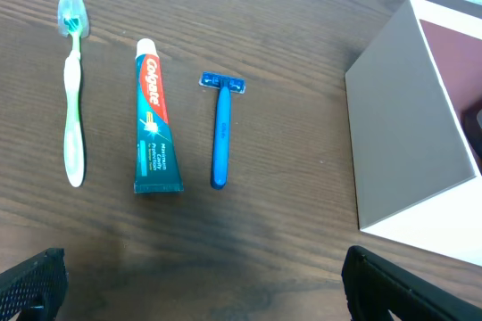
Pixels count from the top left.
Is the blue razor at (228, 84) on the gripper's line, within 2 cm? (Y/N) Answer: N
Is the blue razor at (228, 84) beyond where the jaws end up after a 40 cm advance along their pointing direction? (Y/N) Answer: N
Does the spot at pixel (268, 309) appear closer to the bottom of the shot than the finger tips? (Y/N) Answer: Y
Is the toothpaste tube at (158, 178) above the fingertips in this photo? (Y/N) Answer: Y
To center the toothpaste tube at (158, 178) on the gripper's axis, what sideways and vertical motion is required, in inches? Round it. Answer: 1 to the left and 1 down
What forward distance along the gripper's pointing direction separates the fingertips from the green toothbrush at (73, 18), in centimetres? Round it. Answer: 22
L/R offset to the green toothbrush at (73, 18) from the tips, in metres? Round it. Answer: 0.11 to the left
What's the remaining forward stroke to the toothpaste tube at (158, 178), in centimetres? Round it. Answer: 11
